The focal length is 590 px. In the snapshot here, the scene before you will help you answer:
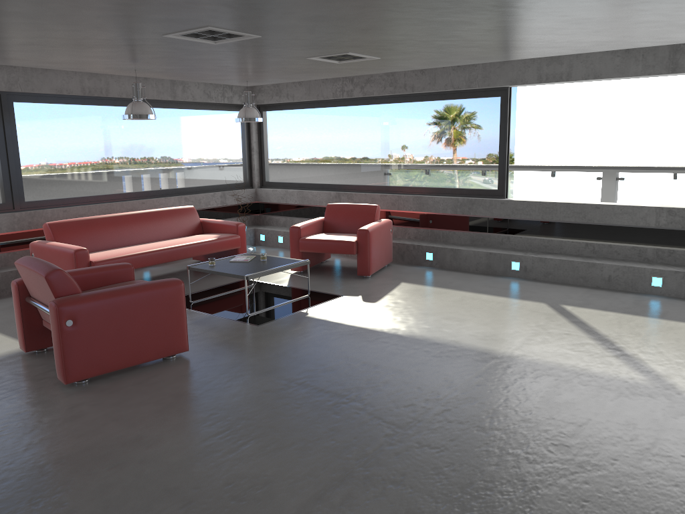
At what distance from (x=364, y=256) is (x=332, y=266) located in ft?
3.21

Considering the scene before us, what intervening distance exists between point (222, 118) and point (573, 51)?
613 cm

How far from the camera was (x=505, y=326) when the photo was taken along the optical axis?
5.73 metres

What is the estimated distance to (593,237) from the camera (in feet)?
24.5

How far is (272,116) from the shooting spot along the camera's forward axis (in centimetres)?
1060

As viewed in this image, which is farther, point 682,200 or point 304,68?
point 682,200

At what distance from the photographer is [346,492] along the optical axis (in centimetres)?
305

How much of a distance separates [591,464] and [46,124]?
759 cm

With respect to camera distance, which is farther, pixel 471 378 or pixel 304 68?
pixel 304 68

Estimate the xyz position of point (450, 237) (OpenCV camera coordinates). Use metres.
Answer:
(1.58, -0.29, 8.66)

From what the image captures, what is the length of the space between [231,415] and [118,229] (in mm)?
4622

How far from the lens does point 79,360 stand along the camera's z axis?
4.43m

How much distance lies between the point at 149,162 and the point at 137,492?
6935 millimetres

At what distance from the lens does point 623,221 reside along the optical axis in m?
7.22

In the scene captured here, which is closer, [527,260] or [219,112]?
[527,260]

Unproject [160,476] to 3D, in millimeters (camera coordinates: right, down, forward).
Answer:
(-994, 1195, 3236)

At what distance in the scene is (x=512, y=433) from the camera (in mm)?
3639

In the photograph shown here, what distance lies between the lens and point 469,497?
2992 millimetres

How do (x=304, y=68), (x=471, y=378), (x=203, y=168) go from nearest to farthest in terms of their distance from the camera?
1. (x=471, y=378)
2. (x=304, y=68)
3. (x=203, y=168)

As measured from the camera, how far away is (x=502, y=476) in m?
3.18

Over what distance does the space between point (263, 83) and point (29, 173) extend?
3418 mm

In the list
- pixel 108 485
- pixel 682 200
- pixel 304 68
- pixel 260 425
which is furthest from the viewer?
pixel 682 200

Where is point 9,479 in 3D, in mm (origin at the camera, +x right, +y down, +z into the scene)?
(-1811, 1211, 3229)
